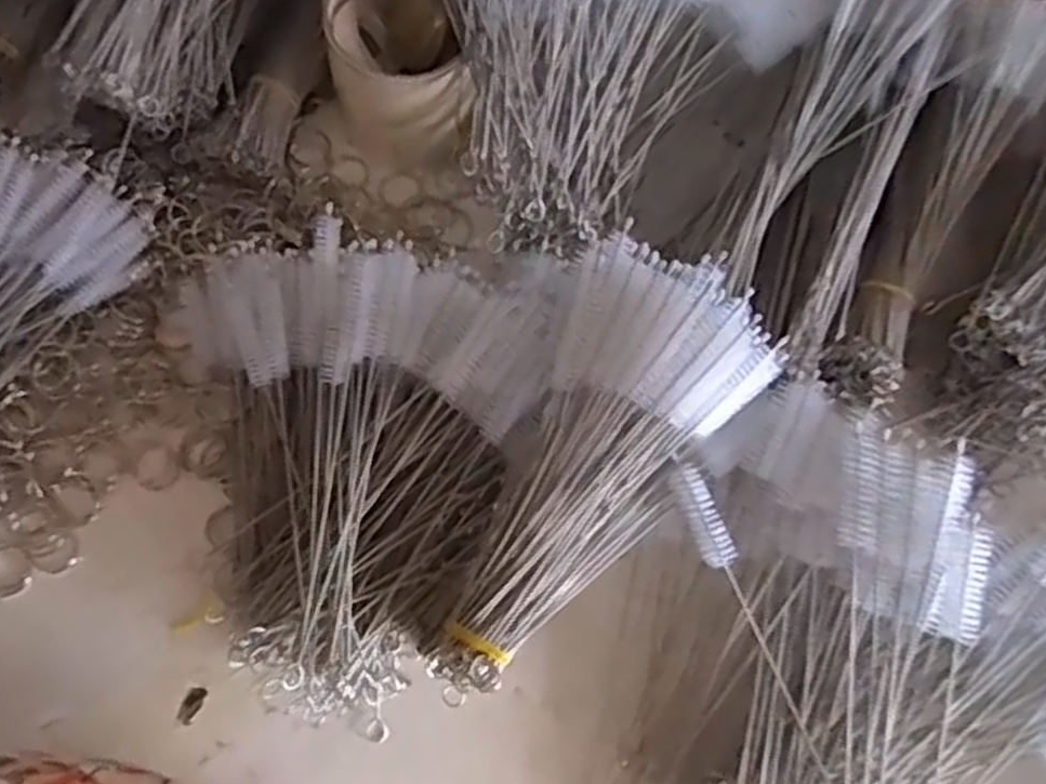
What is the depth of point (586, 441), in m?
0.355
